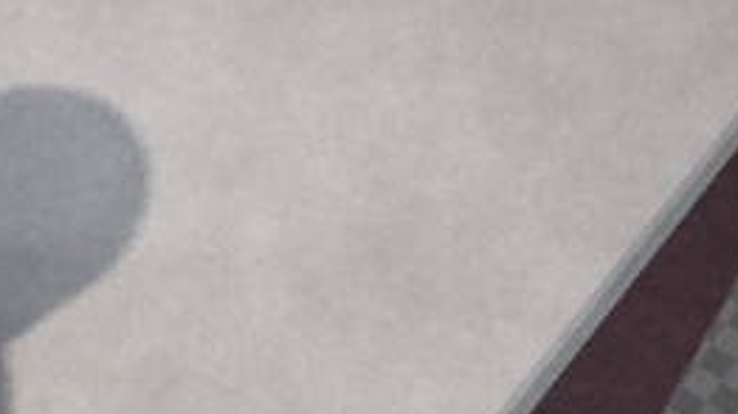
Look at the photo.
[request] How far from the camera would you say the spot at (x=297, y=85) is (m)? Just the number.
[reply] 0.295
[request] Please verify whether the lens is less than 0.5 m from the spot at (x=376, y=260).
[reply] yes
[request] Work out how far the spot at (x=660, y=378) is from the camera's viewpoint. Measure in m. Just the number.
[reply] 0.642
